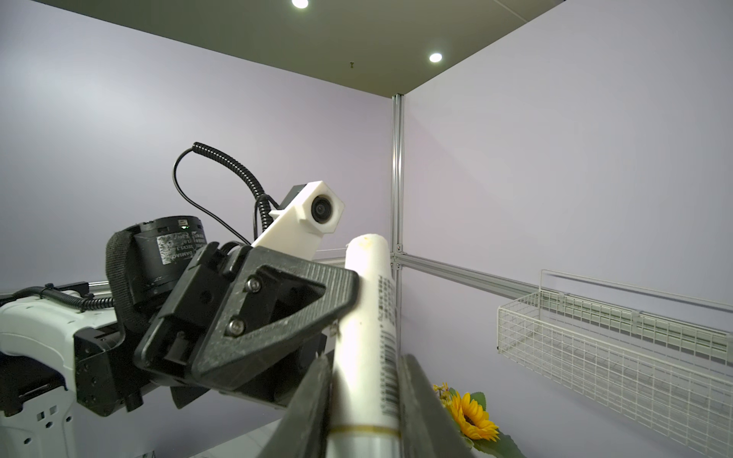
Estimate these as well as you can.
Relative to the end effector, the sunflower bouquet at (482, 436) falls on the right.
Measured in the wrist cam image, the sunflower bouquet at (482, 436)'s vertical distance from the end effector's aim line is 32.7 centimeters down.
The distance separating the white glue stick at (365, 392) from the fingertips is 2.0 centimeters.
The approach-axis offset between the TCP and the sunflower bouquet at (482, 436) is 13.9 centimeters.
